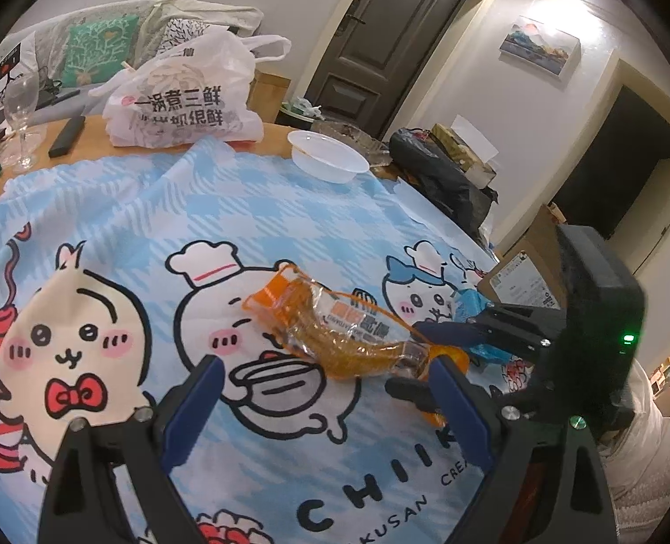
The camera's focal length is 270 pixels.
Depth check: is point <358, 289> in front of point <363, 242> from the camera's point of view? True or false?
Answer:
true
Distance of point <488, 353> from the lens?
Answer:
24.1 cm
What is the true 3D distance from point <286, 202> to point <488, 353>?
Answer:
28.6 cm
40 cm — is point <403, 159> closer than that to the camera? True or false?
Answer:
false
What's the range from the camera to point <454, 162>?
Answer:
51.0 cm
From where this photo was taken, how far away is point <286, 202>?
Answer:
31.7 cm
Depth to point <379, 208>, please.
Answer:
41.2 cm
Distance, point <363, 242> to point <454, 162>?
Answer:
35.0 cm
